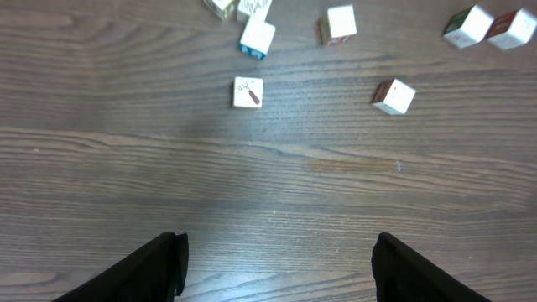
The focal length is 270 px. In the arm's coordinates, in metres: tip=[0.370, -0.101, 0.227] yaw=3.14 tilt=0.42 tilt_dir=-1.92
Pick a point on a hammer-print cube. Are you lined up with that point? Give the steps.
Hammer-print cube: pixel (468, 25)
Spot straight below the gripper: (238, 168)
Error right in the image: about 0.267 m
Error up in the image: about 0.171 m
Image right, in the arm's axes = (cos(yaw), sin(yaw)) = (cos(3.14), sin(3.14)) = (-1.000, 0.002)
Image up, in the arm's axes = (-sin(yaw), cos(yaw)) = (-0.002, -1.000)
Move = error right * image right + error up * image up = 0.267 * (-1.000, 0.002) + 0.171 * (-0.002, -1.000) = (-0.267, -0.170) m
Target = tip + move = (0.370, -0.101) + (-0.267, -0.170) = (0.103, -0.271) m
Length of the move = sqrt((-0.267)^2 + (-0.170)^2) = 0.317 m
Lined up (within 0.02 m)? 0.317 >= 0.02, so no
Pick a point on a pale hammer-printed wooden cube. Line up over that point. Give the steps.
Pale hammer-printed wooden cube: pixel (396, 93)
Spot straight below the gripper: (238, 168)
Error right in the image: about 0.179 m
Error up in the image: about 0.089 m
Image right, in the arm's axes = (cos(yaw), sin(yaw)) = (cos(3.14), sin(3.14)) = (-1.000, 0.002)
Image up, in the arm's axes = (-sin(yaw), cos(yaw)) = (-0.002, -1.000)
Move = error right * image right + error up * image up = 0.179 * (-1.000, 0.002) + 0.089 * (-0.002, -1.000) = (-0.179, -0.089) m
Target = tip + move = (0.370, -0.101) + (-0.179, -0.089) = (0.191, -0.190) m
Length of the move = sqrt((-0.179)^2 + (-0.089)^2) = 0.200 m
Lined up before the move (within 0.02 m)? 0.200 >= 0.02, so no
